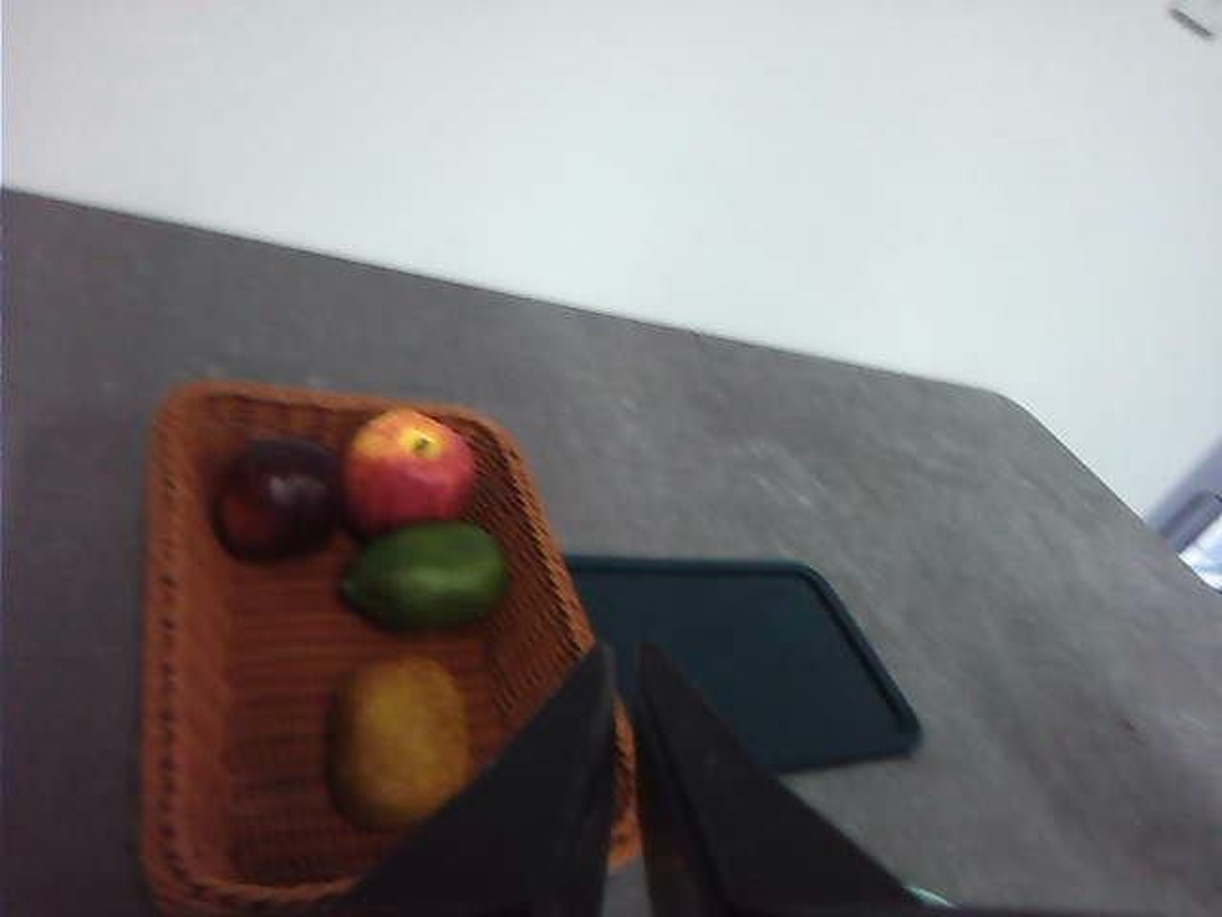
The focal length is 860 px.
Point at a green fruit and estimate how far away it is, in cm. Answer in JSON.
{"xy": [424, 575], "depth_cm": 42.9}
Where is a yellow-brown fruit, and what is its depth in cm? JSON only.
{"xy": [398, 742], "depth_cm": 35.3}
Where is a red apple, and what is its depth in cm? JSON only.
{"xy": [405, 469], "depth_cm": 45.7}
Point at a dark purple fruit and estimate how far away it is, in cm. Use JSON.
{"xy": [277, 497], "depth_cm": 42.6}
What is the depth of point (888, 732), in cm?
55.9
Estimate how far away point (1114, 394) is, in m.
1.358
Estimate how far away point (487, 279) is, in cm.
82.9
